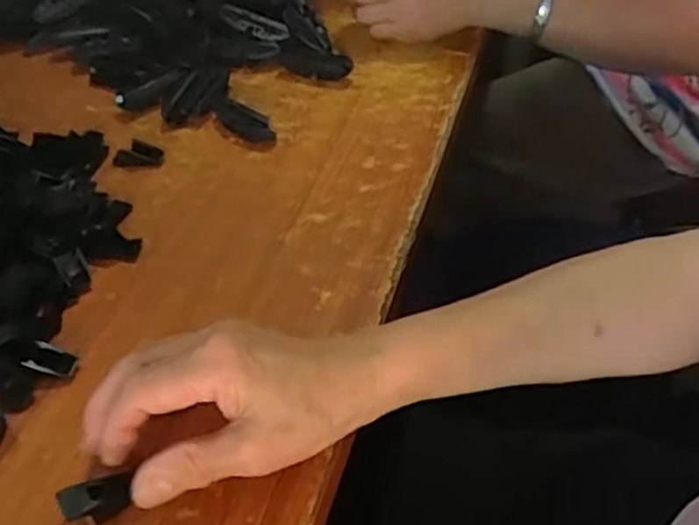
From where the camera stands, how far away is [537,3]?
0.648m

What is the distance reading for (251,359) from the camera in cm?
33.2

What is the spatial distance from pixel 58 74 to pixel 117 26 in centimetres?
7.6

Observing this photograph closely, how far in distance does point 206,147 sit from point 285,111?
0.080 meters

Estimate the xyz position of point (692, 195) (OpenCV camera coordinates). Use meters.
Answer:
(0.462, -0.090, 0.935)

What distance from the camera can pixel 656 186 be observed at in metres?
0.870

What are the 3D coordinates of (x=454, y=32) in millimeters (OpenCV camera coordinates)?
(105, -229, 693)

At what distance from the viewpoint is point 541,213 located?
93.2cm

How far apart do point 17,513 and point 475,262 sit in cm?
67.7

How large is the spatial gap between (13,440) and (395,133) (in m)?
0.366

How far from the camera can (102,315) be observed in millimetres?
459

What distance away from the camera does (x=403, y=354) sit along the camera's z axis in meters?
0.352

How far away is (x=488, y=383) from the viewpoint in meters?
0.373

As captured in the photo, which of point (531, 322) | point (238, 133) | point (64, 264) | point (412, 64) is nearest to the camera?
point (531, 322)

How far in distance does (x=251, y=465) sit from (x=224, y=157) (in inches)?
12.33

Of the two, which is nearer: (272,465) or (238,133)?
(272,465)

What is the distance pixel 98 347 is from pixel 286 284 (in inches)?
4.95

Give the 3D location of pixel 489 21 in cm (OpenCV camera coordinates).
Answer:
(13.6, -23.4, 67.5)

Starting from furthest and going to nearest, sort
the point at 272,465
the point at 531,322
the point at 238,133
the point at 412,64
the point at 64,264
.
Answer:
the point at 412,64 > the point at 238,133 > the point at 64,264 > the point at 531,322 > the point at 272,465

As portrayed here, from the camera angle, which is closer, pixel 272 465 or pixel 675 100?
pixel 272 465

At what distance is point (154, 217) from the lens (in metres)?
0.523

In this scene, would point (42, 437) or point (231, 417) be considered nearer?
point (231, 417)

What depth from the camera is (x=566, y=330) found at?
1.222ft
